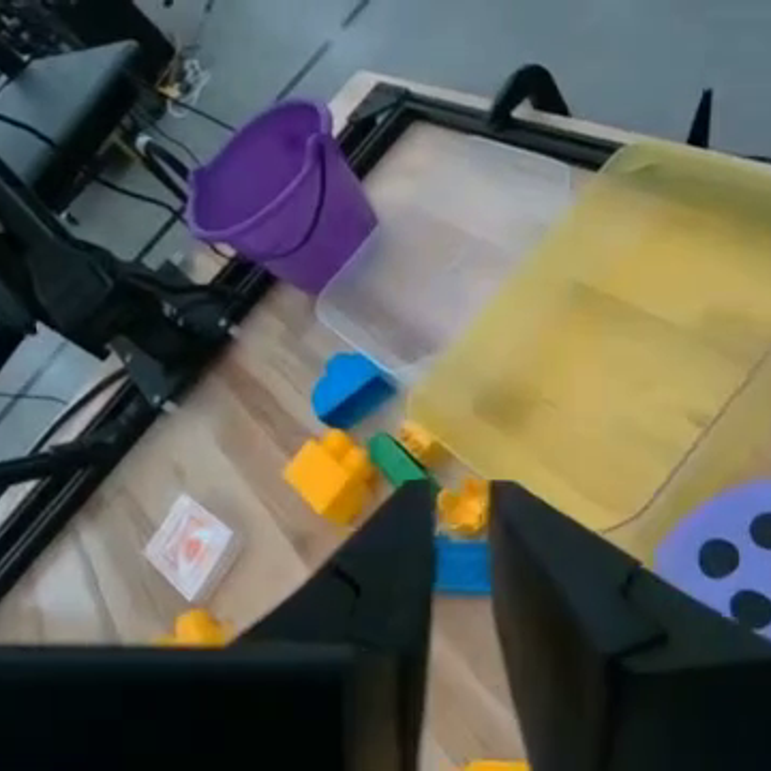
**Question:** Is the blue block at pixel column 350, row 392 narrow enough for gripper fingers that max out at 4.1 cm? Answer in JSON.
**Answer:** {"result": false}

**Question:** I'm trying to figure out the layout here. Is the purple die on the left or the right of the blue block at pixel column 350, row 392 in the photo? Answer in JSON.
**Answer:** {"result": "right"}

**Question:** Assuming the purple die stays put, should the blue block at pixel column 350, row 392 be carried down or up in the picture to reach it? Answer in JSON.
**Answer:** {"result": "down"}

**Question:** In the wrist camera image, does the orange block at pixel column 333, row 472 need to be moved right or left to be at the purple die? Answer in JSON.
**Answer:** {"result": "right"}

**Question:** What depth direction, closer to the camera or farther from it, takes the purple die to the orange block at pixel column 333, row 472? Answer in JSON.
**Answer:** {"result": "farther"}

